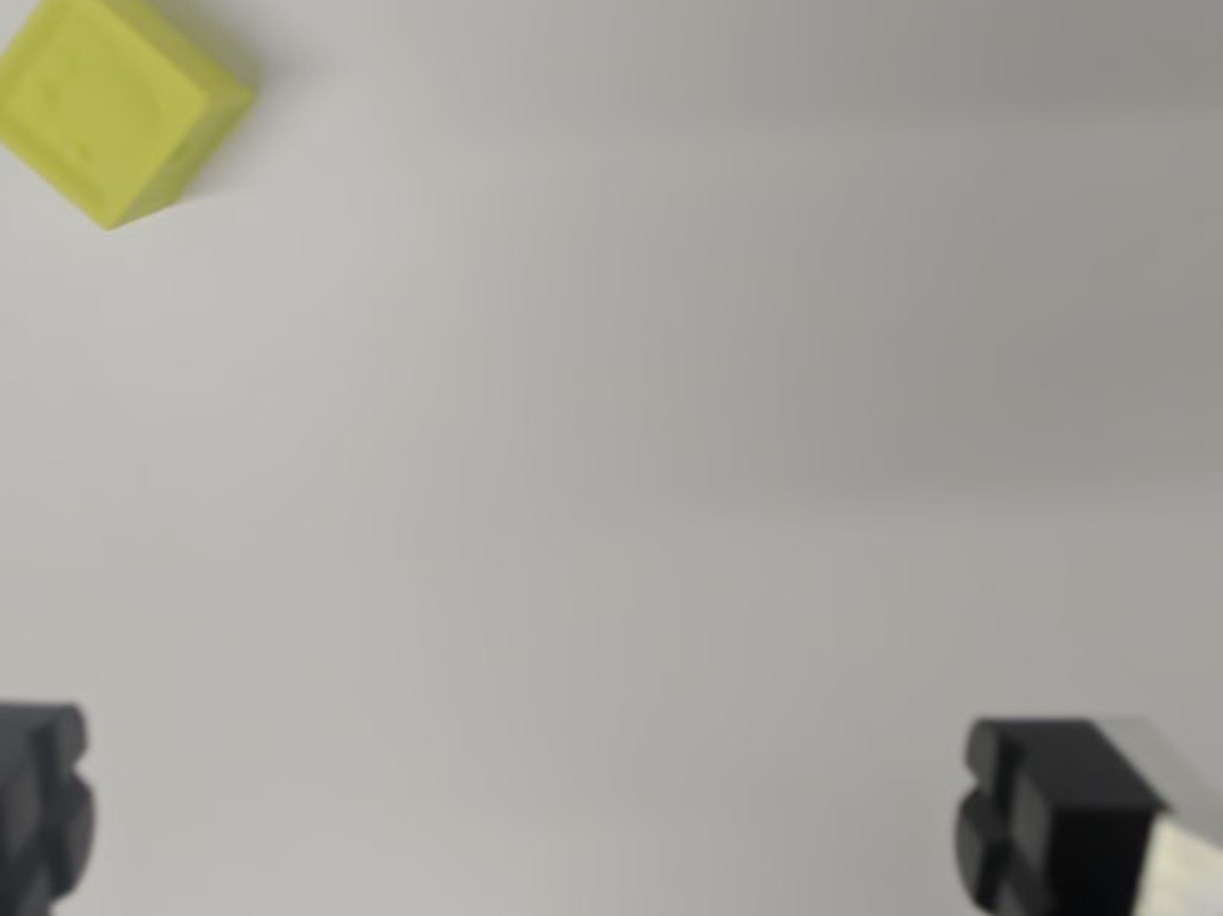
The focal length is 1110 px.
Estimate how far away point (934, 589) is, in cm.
42.4
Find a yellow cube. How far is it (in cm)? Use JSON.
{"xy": [110, 97], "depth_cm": 33.4}
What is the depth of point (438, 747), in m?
0.46
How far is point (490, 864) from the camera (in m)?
0.47
